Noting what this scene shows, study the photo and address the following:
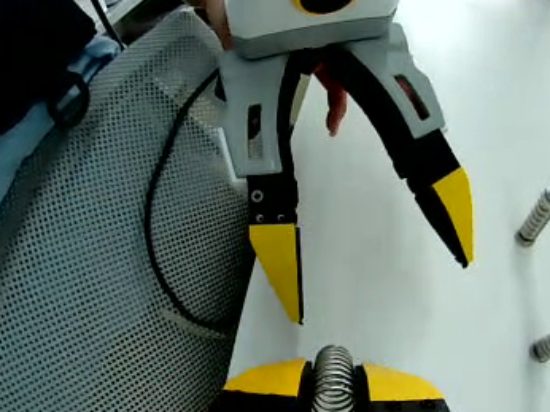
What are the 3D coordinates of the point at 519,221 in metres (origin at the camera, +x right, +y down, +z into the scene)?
(0.182, 0.013, 0.205)

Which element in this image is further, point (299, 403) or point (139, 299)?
point (139, 299)

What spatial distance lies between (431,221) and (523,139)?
189mm

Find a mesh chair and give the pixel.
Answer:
[73, 323]

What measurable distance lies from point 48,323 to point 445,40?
499 mm

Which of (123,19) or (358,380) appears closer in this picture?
(358,380)

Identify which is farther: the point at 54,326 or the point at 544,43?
the point at 544,43

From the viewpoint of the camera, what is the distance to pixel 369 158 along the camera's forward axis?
27.6 centimetres

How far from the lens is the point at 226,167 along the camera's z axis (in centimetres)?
29.5

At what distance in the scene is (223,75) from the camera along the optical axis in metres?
0.153

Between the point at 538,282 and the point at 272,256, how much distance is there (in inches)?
7.24

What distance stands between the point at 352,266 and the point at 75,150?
0.206 metres

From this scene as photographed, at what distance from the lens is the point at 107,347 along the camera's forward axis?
0.188 metres

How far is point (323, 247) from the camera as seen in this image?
240mm

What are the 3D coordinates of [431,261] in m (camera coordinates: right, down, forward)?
(0.106, 0.039, 0.212)

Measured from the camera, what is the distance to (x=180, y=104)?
0.261 metres

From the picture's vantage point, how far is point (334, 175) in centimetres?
27.4

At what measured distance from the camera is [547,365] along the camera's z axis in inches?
5.70
